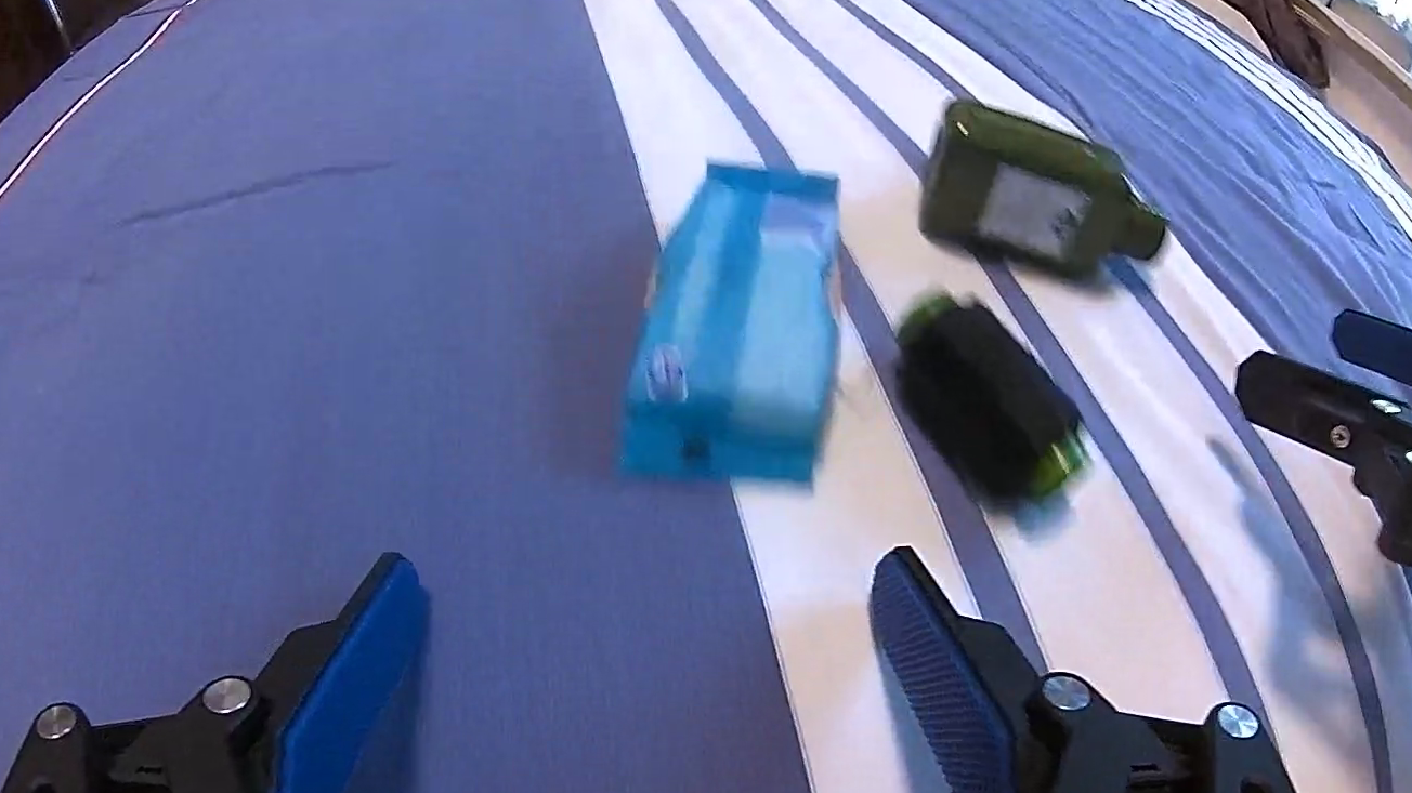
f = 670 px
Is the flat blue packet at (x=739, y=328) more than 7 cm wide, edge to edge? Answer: No.
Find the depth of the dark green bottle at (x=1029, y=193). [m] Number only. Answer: 0.165
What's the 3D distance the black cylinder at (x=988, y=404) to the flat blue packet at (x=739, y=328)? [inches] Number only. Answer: 2.2
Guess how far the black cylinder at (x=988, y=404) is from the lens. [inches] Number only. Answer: 5.0
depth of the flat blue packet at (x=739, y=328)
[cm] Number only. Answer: 14.0
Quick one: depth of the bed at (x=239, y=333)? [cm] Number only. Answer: 16.6
